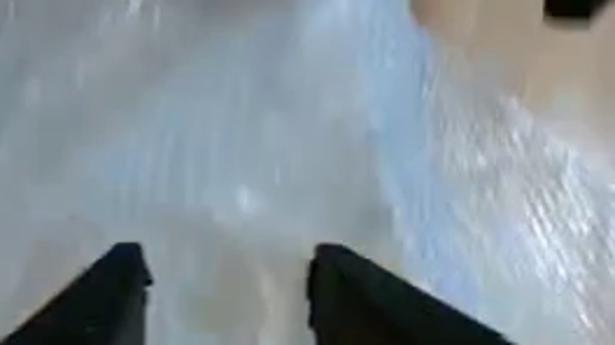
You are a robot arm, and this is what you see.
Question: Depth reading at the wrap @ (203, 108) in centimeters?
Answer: 33.3

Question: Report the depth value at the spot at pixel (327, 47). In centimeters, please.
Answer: 37.5

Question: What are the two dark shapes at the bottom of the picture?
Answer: black gripper fingers

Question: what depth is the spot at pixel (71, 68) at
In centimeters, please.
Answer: 30.2

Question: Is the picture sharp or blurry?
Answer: blurry

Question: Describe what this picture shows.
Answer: A close-up view from a gripper with two black fingers facing a shiny, translucent, plastic-like sheet, with a tan surface in the upper right.

